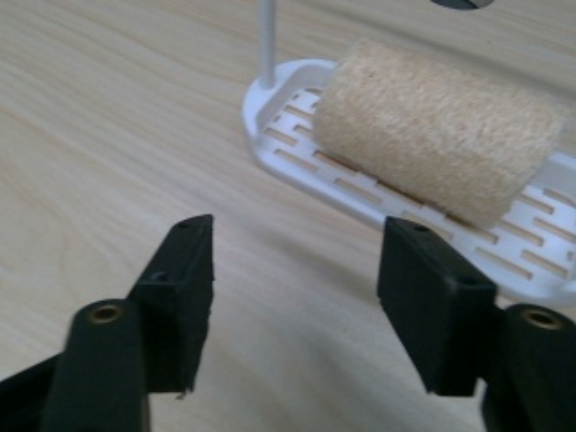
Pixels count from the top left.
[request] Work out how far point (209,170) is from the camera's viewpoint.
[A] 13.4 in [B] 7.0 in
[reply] B
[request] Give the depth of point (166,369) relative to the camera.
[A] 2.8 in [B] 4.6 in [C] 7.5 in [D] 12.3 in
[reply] A
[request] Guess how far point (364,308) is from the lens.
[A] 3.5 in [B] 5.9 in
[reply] B
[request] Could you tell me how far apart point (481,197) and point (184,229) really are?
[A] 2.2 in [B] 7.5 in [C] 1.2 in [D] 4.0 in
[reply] D
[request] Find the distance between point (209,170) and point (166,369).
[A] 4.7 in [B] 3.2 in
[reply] A
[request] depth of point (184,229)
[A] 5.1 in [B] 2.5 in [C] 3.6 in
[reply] C
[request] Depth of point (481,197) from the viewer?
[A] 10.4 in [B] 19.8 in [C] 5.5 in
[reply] C
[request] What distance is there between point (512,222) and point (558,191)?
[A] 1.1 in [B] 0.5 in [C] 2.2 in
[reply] A
